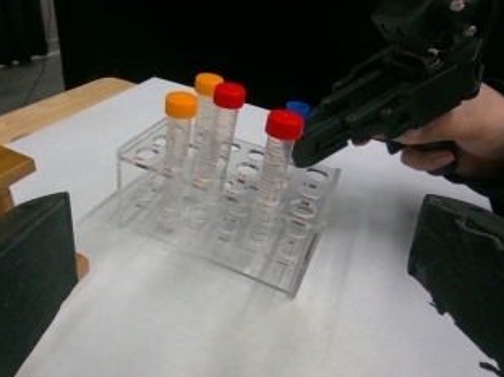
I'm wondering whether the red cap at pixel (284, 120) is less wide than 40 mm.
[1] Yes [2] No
1
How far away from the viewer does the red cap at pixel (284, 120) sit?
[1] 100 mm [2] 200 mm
2
